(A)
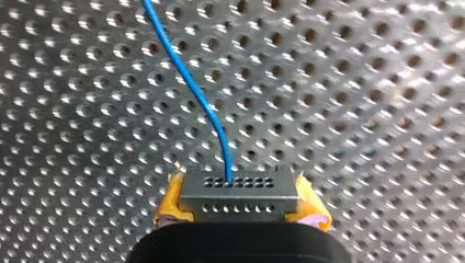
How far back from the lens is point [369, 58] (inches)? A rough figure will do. 8 in
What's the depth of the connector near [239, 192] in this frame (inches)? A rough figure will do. 5 in
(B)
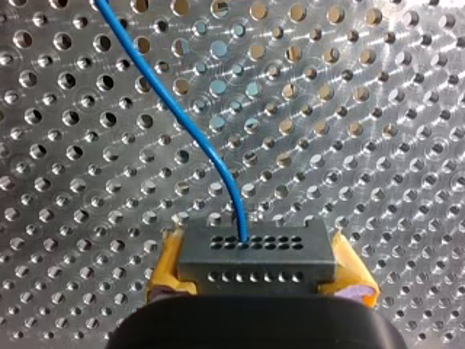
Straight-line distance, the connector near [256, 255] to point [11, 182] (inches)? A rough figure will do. 8 in
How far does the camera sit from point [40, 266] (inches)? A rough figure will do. 11 in
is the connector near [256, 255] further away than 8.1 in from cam no
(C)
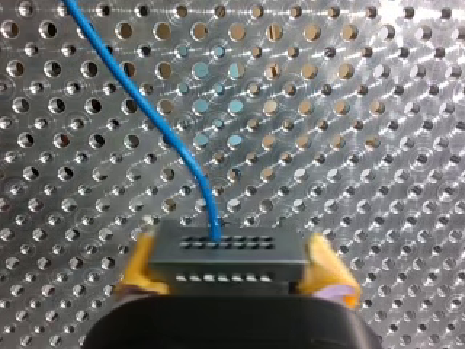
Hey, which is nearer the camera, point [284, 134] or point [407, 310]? point [284, 134]
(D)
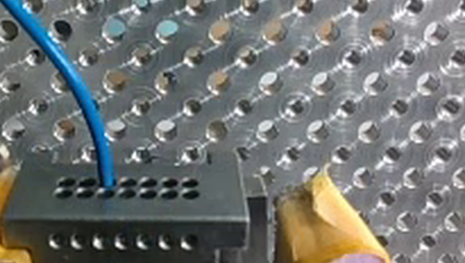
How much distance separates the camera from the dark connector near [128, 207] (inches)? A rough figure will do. 5 in
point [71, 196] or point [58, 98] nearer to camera point [71, 196]
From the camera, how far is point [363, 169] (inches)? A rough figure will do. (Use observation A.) 9 in
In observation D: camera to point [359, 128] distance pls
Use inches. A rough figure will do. 11 in
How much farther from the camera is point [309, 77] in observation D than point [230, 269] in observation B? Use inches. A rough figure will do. 6 in
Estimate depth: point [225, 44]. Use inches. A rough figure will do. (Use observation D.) 10 in
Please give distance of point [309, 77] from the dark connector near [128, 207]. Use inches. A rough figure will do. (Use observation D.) 6 in
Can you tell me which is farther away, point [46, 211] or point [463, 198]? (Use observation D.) point [463, 198]
